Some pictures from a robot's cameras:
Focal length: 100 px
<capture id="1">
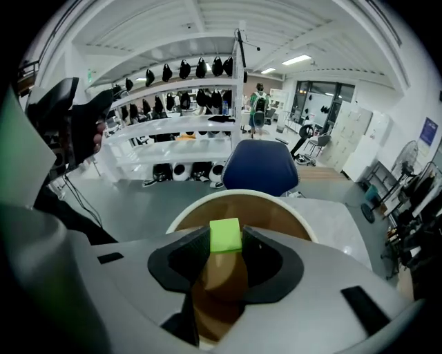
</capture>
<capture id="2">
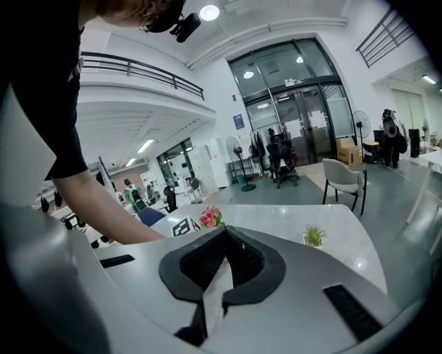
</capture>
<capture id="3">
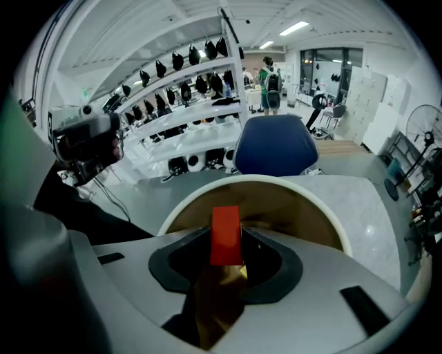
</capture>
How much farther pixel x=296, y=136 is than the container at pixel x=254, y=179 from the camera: 0.34 m.
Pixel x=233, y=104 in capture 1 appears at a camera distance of 1.28 m.
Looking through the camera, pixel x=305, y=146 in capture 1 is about 3.01 m away.
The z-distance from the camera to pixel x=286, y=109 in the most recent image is 3.16 m.
